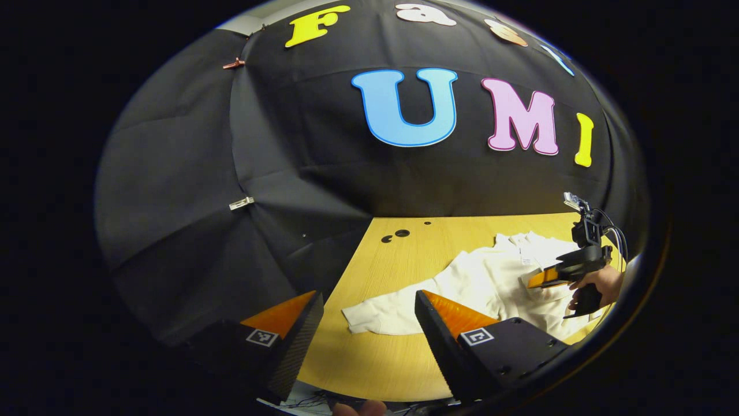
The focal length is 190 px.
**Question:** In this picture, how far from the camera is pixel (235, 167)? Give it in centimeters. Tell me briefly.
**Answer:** The z-distance from the camera to pixel (235, 167) is 53.5cm.

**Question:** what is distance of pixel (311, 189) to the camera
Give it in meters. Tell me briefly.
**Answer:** From the lens, pixel (311, 189) is about 0.702m away.

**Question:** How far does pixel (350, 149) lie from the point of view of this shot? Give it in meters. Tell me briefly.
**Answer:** Pixel (350, 149) sits 0.604m from the camera.

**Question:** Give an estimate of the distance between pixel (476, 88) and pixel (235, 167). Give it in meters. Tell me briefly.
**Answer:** As the crow flies, pixel (476, 88) to pixel (235, 167) is 0.893m.

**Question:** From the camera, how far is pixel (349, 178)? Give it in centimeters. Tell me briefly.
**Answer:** From where the picture was taken, pixel (349, 178) is about 67.4cm away.

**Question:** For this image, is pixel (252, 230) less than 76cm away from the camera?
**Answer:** Yes.

